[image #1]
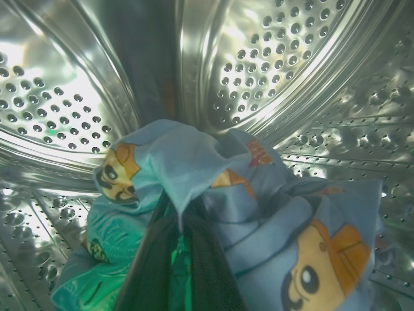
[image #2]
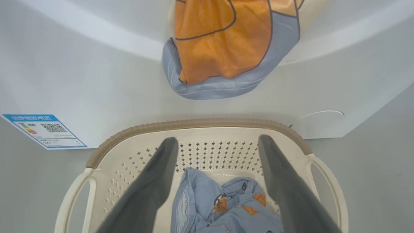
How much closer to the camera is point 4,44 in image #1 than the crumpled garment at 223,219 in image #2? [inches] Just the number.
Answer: 5.9
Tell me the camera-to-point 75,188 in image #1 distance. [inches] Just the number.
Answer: 9.1
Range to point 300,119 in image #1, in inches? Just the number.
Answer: 10.1
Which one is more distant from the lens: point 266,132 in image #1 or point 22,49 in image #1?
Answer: point 266,132 in image #1
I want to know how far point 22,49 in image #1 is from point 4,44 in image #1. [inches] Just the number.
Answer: 0.6
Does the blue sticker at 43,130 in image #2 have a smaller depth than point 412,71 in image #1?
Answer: No.
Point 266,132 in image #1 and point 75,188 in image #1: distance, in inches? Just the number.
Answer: 9.4
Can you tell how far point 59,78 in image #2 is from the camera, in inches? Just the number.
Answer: 8.5
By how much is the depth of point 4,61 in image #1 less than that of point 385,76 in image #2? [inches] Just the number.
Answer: 3.0
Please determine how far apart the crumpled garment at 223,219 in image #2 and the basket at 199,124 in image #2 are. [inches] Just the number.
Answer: 5.8
